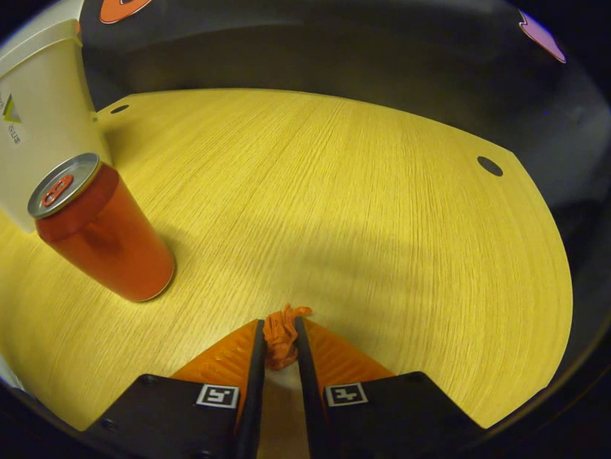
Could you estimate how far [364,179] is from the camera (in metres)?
0.256

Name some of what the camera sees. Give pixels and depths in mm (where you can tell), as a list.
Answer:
- bin (27,127)
- orange-red pop can (105,234): 92 mm
- small orange crumpled paper (281,334): 125 mm
- wooden table (338,201): 232 mm

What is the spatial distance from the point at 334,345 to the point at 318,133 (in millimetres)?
305

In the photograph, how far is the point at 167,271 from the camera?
0.154m

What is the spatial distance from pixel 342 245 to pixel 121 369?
0.732ft

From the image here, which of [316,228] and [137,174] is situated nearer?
[316,228]

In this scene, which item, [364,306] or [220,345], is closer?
[220,345]

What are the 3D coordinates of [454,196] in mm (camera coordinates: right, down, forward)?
(190, -45, 255)

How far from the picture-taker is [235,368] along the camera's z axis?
0.270 feet

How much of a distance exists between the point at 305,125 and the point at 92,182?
312 mm

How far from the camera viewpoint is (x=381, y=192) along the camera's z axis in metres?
0.245

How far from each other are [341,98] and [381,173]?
289 millimetres

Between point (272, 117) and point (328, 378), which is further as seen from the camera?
point (272, 117)

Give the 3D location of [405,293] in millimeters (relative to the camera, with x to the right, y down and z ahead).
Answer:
(82, 59, 175)

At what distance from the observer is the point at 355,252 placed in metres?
0.196

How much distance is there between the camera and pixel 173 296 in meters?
0.157

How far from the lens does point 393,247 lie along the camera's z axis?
0.202 metres

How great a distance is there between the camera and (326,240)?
0.202 metres
